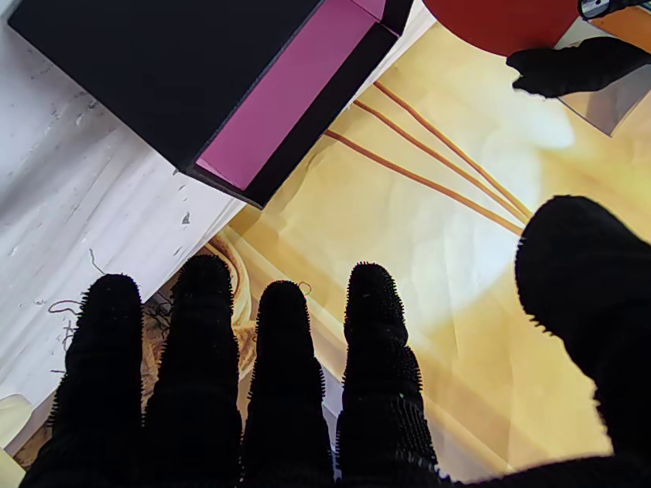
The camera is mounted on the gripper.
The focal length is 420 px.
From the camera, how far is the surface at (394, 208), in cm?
roughly 66 centimetres
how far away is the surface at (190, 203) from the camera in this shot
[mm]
roughly 363 millimetres
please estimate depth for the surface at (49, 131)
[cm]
roughly 16 centimetres
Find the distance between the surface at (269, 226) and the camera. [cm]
roughly 60 centimetres
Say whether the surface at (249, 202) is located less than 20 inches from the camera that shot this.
yes
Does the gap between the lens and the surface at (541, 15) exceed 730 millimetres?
no
